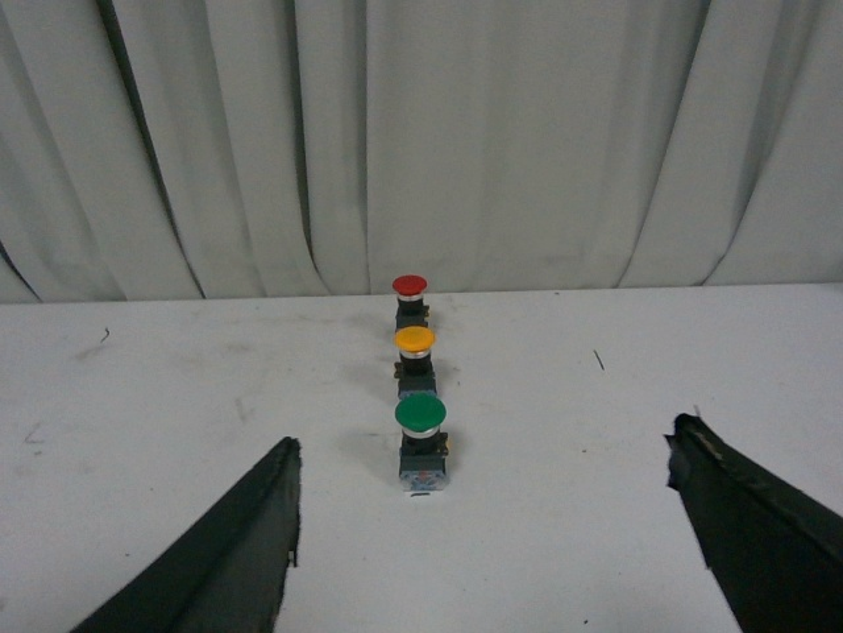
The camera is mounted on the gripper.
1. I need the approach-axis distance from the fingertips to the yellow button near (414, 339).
~335 millimeters
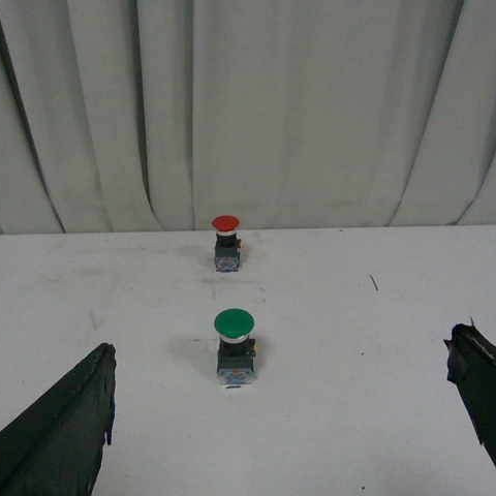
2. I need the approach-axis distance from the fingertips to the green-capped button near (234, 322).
~230 millimeters
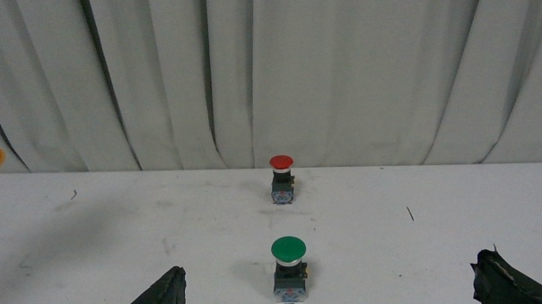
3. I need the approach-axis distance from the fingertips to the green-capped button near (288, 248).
~230 millimeters
